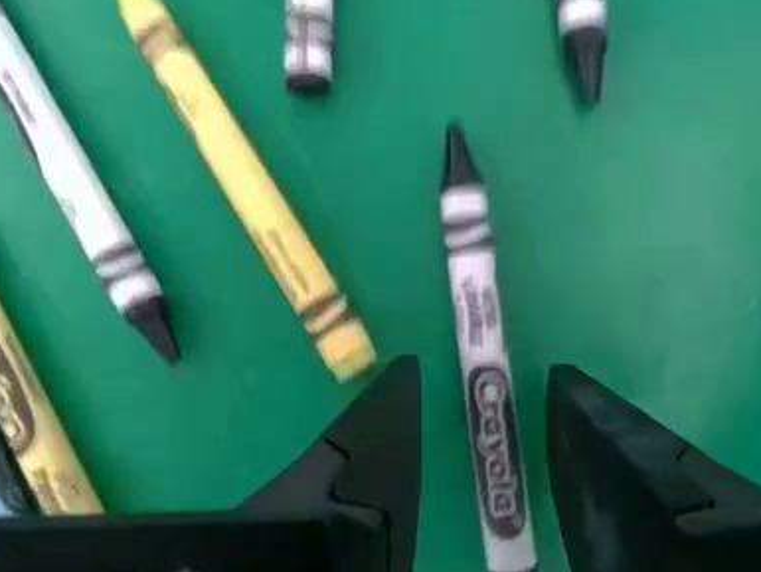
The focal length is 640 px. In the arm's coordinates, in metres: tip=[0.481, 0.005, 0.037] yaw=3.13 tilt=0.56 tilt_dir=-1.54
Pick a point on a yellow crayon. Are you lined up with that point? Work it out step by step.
Yellow crayon: at (240, 183)
Where the gripper would land: (486, 393)
Error right in the picture ≈ -0.043 m
Error up in the picture ≈ 0.037 m
Picture right, in the arm's axes = (cos(yaw), sin(yaw)) = (cos(3.13), sin(3.13)) = (-1.000, 0.012)
Picture up, in the arm's axes = (-sin(yaw), cos(yaw)) = (-0.012, -1.000)
Move = error right · picture right + error up · picture up = -0.043 · (-1.000, 0.012) + 0.037 · (-0.012, -1.000) = (0.043, -0.038) m
Target = tip + move = (0.481, 0.005) + (0.043, -0.038) = (0.524, -0.033) m
Length of the move = √(0.043² + (-0.038)²) = 0.057 m
Lined up (within 0.02 m)? 0.057 ≥ 0.02, so no
